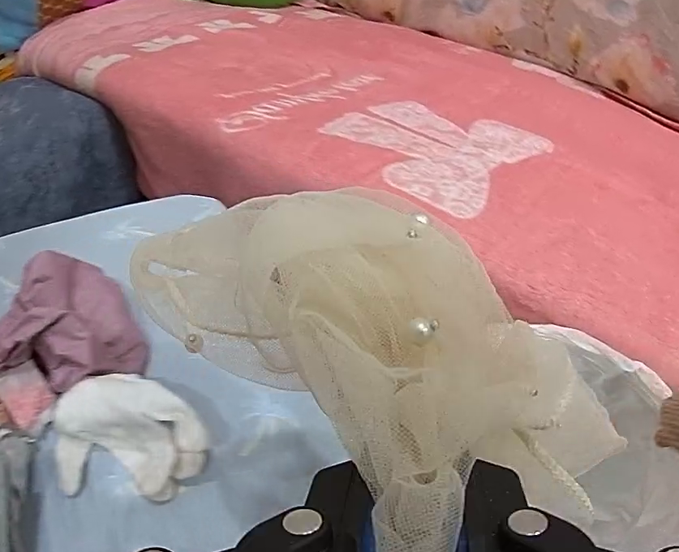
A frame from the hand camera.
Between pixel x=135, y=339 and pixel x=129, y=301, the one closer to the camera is pixel x=135, y=339.
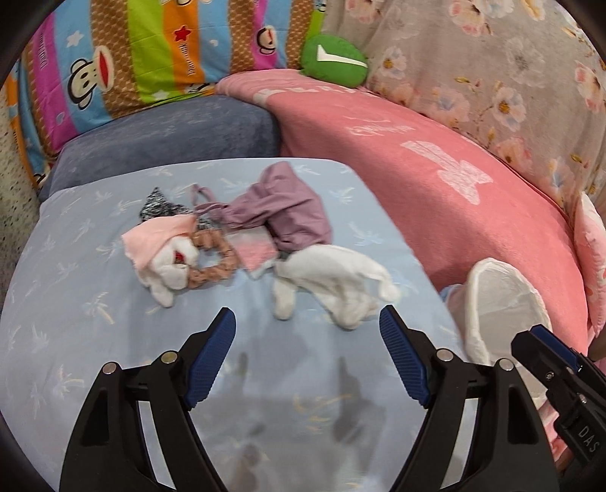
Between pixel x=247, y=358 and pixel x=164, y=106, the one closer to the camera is pixel x=247, y=358.
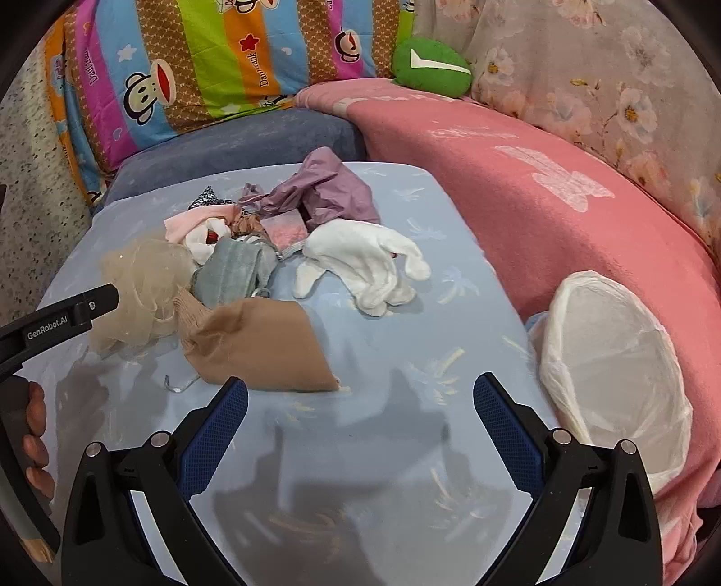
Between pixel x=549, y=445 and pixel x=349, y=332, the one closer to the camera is pixel x=549, y=445.
